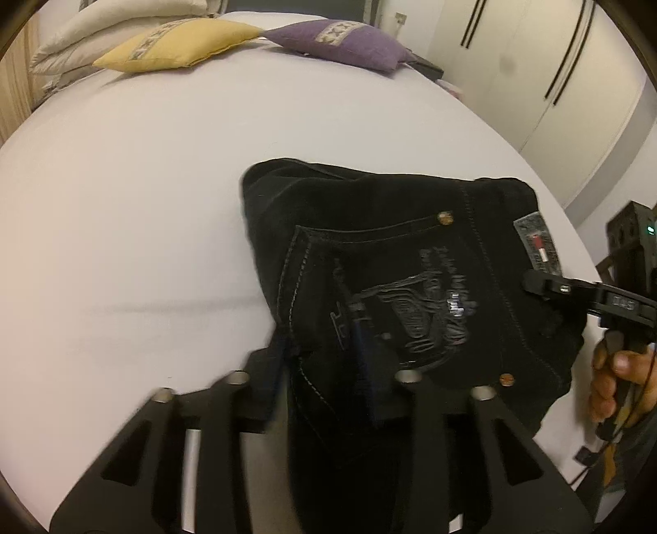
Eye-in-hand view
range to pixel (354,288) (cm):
14.4
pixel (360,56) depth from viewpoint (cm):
55.1
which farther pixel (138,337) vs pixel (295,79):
pixel (295,79)
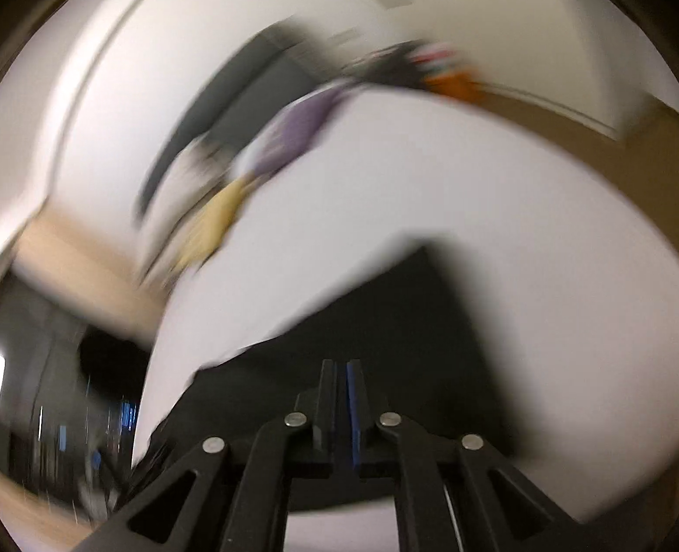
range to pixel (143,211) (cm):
192.8
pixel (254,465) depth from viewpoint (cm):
5.6
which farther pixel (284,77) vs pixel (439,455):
pixel (284,77)
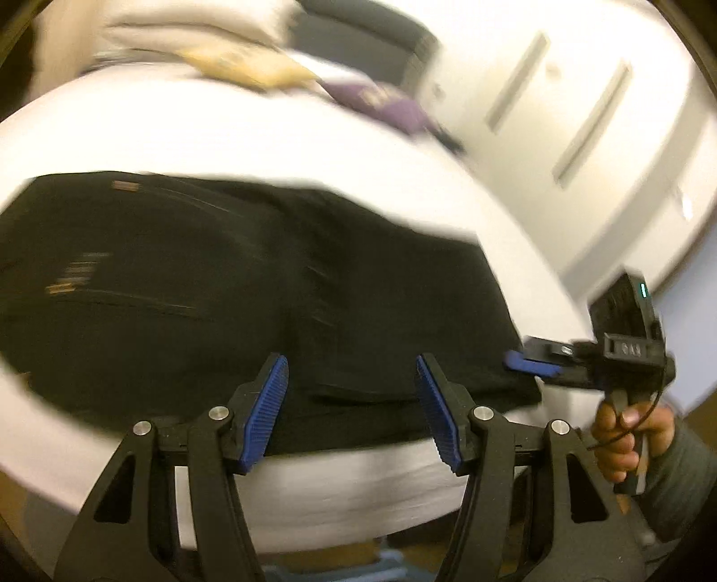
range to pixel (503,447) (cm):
6.1
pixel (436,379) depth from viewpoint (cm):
9.8
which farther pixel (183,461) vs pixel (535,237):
pixel (535,237)
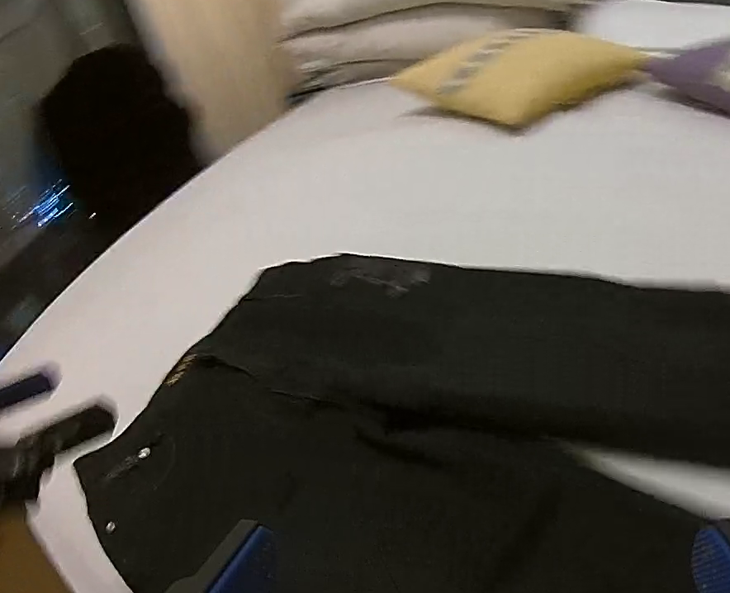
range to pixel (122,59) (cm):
162.9
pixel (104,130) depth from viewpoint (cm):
165.0
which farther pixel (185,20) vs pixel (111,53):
pixel (185,20)
